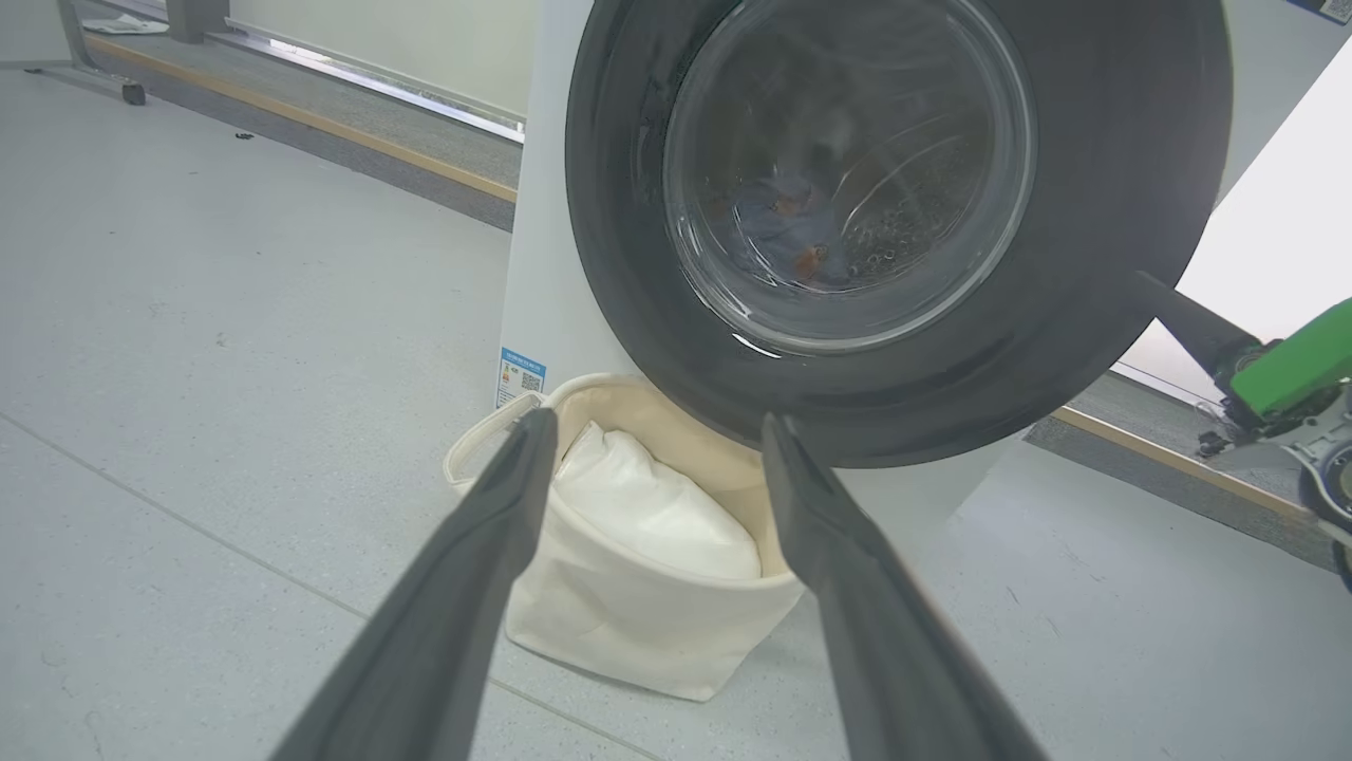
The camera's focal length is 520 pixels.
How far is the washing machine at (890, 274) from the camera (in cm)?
48.4
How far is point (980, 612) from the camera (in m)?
0.717
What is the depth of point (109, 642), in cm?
43.9
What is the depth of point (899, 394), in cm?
50.5
